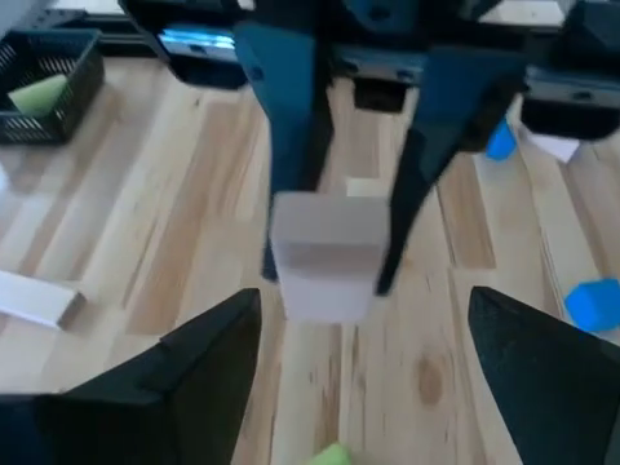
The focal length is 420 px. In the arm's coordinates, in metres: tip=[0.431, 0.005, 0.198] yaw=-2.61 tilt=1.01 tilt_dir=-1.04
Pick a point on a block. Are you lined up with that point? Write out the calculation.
Block: at (328, 256)
Spot straight below the gripper: (351, 459)
Offset right in the picture ≈ -0.012 m
Offset up in the picture ≈ 0.015 m
Picture right, in the arm's axes = (cos(yaw), sin(yaw)) = (cos(-2.61), sin(-2.61)) = (-0.862, -0.507)
Picture up, in the arm's axes = (-sin(yaw), cos(yaw)) = (0.507, -0.862)
Move = offset right × picture right + offset up × picture up = -0.012 × (-0.862, -0.507) + 0.015 × (0.507, -0.862) = (0.018, -0.007) m
Target = tip + move = (0.431, 0.005) + (0.018, -0.007) = (0.449, -0.002) m
Distance to move = √(0.018² + (-0.007)²) = 0.019 m
Lined up (within 0.02 m)? 0.019 < 0.02, so yes
